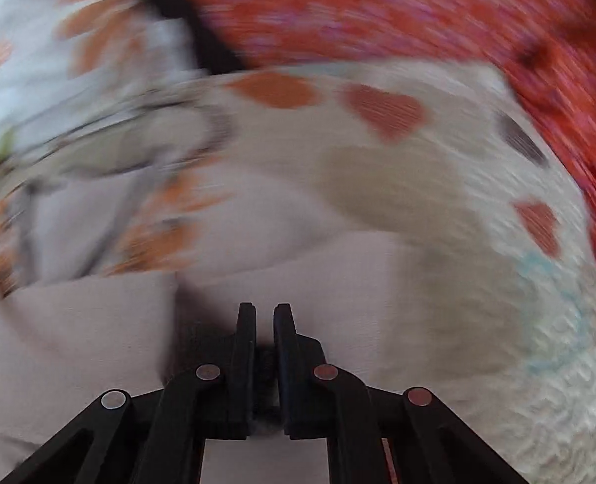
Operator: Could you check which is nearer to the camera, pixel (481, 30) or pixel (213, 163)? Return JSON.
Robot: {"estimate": "pixel (213, 163)"}
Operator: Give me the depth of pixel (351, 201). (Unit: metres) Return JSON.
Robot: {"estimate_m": 0.209}
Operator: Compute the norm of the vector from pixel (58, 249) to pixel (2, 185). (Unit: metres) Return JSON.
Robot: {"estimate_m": 0.175}
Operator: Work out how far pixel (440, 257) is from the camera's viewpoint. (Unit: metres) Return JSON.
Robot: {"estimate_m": 0.189}
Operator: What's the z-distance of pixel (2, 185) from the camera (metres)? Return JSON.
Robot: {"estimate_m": 0.220}
